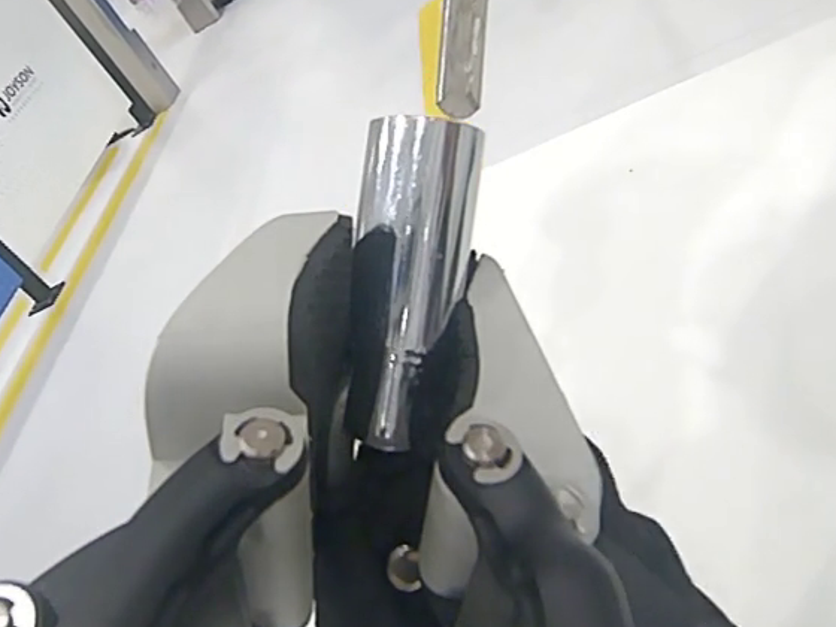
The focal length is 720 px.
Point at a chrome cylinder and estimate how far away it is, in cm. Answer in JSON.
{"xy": [421, 163], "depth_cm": 10.6}
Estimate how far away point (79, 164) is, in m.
3.398
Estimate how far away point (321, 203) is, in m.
2.179
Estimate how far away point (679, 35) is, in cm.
180.5
